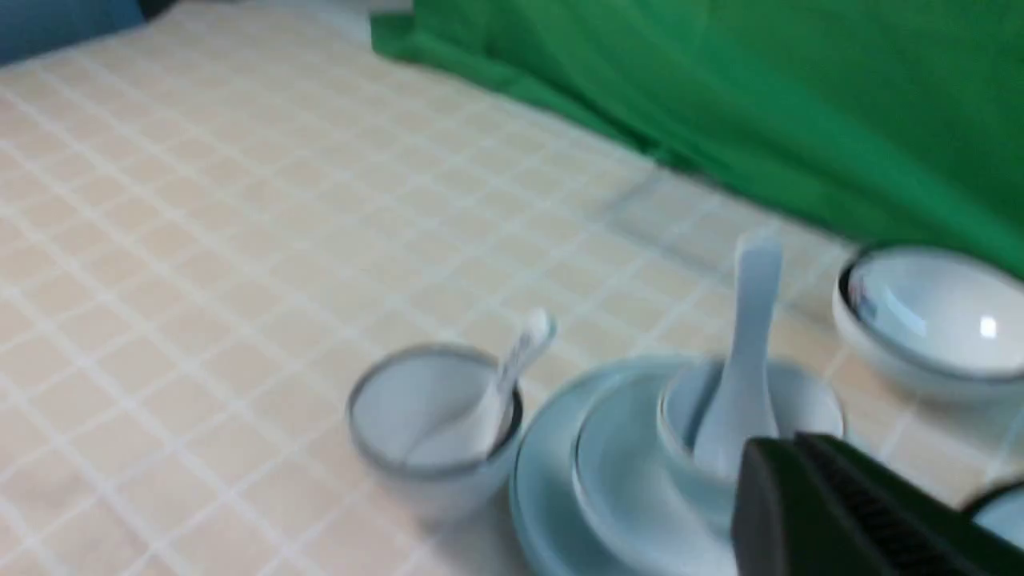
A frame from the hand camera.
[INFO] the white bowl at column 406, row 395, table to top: 0.08 metres
